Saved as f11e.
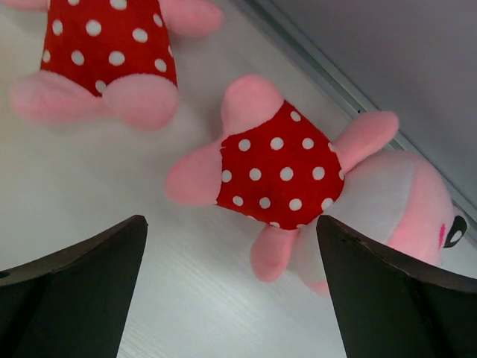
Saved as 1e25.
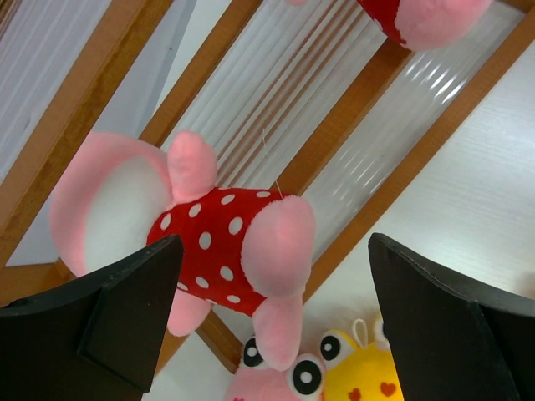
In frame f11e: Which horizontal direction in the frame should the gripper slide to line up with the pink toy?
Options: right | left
right
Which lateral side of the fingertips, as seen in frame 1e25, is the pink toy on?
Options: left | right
left
